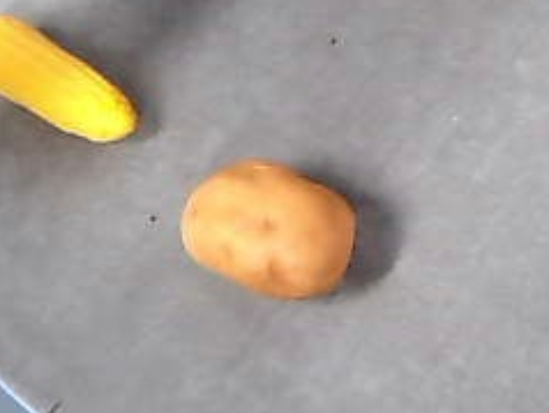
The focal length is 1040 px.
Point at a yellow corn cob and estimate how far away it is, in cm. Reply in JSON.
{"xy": [47, 79], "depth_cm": 59.2}
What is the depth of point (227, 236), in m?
0.486
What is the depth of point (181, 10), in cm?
62.5
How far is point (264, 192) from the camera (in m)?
0.486
